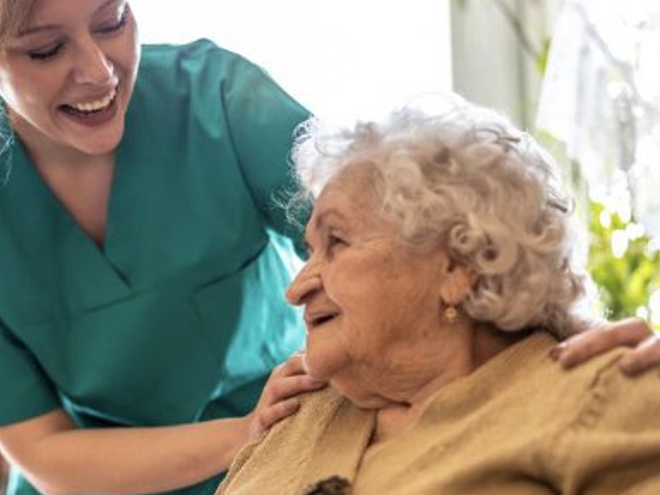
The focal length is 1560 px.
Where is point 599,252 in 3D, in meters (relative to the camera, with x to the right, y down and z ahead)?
(0.45, 0.01, 2.65)

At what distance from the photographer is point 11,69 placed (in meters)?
1.84

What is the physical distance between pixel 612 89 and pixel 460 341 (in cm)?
102

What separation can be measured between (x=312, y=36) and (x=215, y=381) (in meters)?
1.11

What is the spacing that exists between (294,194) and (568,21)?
776mm

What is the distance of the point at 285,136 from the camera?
1.97 meters

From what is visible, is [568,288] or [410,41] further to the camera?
[410,41]

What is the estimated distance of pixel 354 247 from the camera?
1546 millimetres

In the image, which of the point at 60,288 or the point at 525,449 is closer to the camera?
the point at 525,449

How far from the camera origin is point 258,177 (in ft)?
6.56

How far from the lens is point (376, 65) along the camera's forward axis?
2997mm

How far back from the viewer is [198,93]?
6.79 feet

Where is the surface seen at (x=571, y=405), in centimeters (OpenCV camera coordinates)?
(21, 14, 135)

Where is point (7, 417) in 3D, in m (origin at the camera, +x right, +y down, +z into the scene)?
(-0.42, 0.22, 2.01)

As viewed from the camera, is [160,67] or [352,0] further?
[352,0]

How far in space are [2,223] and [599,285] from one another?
1064mm

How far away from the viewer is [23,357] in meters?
2.04

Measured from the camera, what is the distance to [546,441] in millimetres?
1340

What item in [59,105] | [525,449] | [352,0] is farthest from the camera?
[352,0]

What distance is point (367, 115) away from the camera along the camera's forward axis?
5.39 ft

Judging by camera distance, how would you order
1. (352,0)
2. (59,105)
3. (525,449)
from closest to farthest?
(525,449) → (59,105) → (352,0)

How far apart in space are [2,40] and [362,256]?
55 cm

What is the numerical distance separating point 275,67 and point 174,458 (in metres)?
1.26
